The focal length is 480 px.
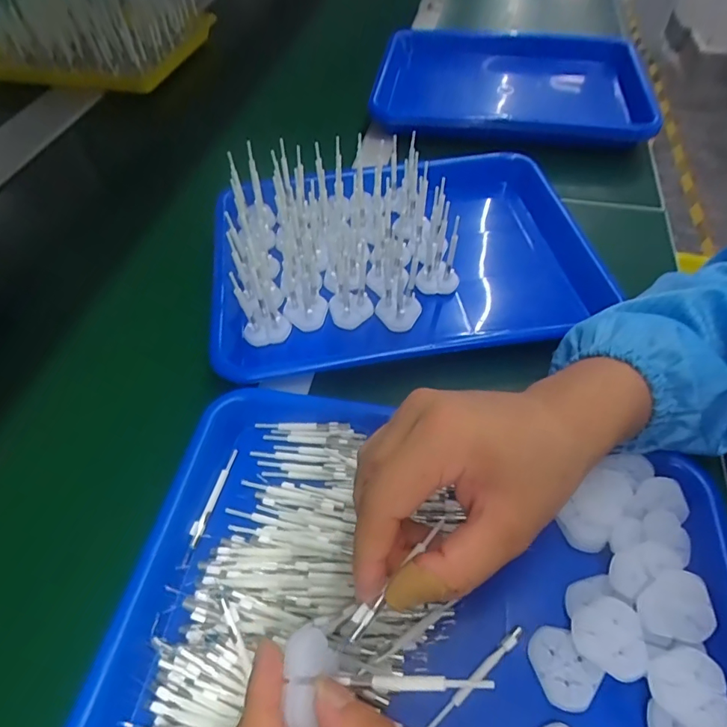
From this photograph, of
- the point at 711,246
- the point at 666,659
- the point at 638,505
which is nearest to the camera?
the point at 666,659

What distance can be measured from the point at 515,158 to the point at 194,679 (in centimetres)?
53.0

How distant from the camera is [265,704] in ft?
0.568

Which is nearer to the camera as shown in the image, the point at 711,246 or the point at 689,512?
the point at 689,512

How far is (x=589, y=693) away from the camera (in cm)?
24.4

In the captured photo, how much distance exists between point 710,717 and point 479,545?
6.01 inches

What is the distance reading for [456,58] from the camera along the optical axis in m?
0.708

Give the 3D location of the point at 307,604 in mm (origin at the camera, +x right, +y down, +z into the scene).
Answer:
(-31, 134, 266)

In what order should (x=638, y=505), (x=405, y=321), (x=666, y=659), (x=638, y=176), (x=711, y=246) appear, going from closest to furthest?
(x=666, y=659) < (x=638, y=505) < (x=405, y=321) < (x=638, y=176) < (x=711, y=246)

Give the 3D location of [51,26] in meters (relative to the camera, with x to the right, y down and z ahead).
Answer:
(-0.434, -0.468, 0.662)

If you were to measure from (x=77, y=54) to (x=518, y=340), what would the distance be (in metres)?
0.723

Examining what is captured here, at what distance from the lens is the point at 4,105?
779 mm

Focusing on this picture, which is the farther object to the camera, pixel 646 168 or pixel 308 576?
pixel 646 168

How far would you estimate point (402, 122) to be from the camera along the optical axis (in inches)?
22.65

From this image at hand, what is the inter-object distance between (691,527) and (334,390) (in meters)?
0.254

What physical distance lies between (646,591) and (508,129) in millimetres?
488

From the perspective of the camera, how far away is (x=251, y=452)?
33.7 cm

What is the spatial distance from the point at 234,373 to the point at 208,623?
161 mm

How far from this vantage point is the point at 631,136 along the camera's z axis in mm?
546

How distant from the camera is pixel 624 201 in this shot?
50.1cm

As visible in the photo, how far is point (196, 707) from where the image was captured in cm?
23.7

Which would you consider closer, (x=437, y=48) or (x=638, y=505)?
(x=638, y=505)

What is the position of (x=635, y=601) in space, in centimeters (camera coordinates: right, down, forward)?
(15.0, 13.1, 26.2)
